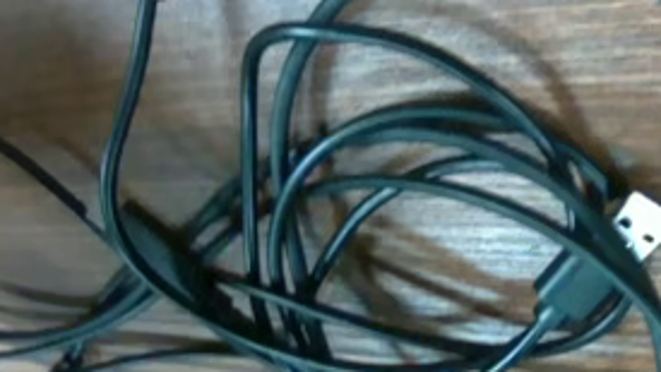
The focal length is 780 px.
Measured from the camera, the point at (554, 63) is 143 mm away.
The distance between the lens and the point at (304, 3) is 167 mm.
The depth at the point at (474, 356) is 178 mm.
Measured from the camera, the point at (609, 320) is 153 mm away.
Measured in 3D, the distance from the point at (474, 356) to the point at (304, 3) is 87 mm.
The point at (436, 298) and the point at (441, 325) are 8 mm apart.
In the depth comparison of the point at (453, 92) and the point at (436, 298), the closer one is the point at (453, 92).
